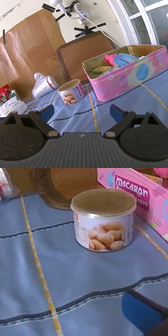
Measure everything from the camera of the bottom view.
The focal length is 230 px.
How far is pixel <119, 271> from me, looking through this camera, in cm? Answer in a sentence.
In this image, the depth of pixel <119, 271> is roughly 26.2 centimeters.
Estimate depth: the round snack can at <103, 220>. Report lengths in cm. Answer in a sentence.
Measured from the camera, the round snack can at <103, 220> is 26.7 centimeters away.
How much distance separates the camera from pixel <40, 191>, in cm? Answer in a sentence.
Pixel <40, 191> lies at roughly 48.4 centimeters from the camera.
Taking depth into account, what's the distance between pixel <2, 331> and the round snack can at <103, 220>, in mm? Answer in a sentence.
The distance of pixel <2, 331> from the round snack can at <103, 220> is about 165 millimeters.
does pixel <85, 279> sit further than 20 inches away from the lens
No
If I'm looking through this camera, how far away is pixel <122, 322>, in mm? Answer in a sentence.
From the viewpoint of this photo, pixel <122, 322> is 206 millimeters away.
